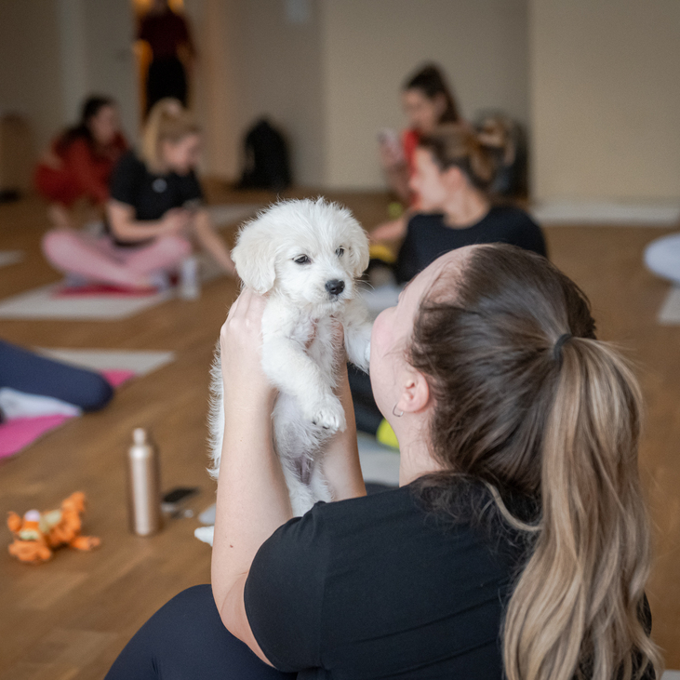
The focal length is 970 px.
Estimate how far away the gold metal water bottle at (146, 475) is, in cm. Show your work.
Opposite edges: (142, 428), (146, 535)
Real span ≈ 27.3 cm
Span in pixels = √((146 − 142)² + (535 − 428)²) = 107 px
Depth = focal length × real span ÷ span in pixels = 970 × 27.3 ÷ 107 = 247.5 cm
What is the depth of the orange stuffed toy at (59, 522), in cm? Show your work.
Opposite edges: (8, 528), (86, 504)
Real span ≈ 20.0 cm
Span in pixels = √((86 − 8)² + (528 − 504)²) = 82 px
Depth = focal length × real span ÷ span in pixels = 970 × 20.0 ÷ 82 = 236.6 cm
